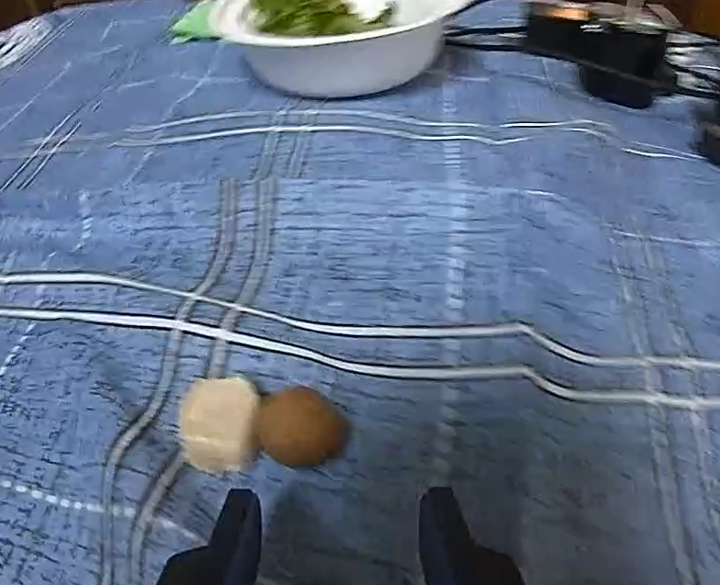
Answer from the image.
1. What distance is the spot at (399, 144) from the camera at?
roughly 9.7 in
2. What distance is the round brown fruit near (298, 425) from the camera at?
roughly 5.1 in
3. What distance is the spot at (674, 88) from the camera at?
roughly 11.3 in
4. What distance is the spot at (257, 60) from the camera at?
roughly 10.9 in
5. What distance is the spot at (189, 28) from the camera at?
roughly 15.0 in
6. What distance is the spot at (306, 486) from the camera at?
roughly 5.2 in
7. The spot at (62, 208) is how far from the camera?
roughly 9.0 in
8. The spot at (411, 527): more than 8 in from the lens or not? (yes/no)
no
